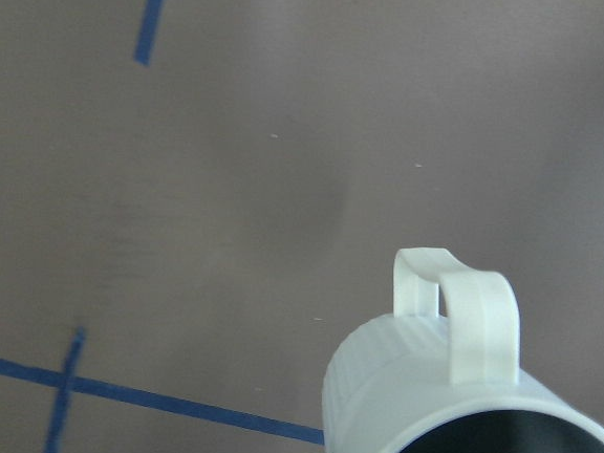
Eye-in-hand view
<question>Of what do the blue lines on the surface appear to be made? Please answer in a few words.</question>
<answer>Blue adhesive tape</answer>
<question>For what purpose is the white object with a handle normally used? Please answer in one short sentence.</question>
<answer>It is normally used for holding and drinking beverages.</answer>
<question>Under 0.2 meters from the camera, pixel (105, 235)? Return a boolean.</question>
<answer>False</answer>
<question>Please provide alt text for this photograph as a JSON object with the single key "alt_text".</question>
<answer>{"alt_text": "A white object with a handle at the lower right, above a greyish-brown surface marked with blue lines."}</answer>
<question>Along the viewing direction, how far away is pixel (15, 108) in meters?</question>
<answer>Around 0.297 meters</answer>
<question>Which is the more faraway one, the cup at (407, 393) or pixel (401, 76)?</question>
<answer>Pixel (401, 76)</answer>
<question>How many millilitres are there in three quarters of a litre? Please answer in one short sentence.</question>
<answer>There are 750 millilitres in three quarters of a litre.</answer>
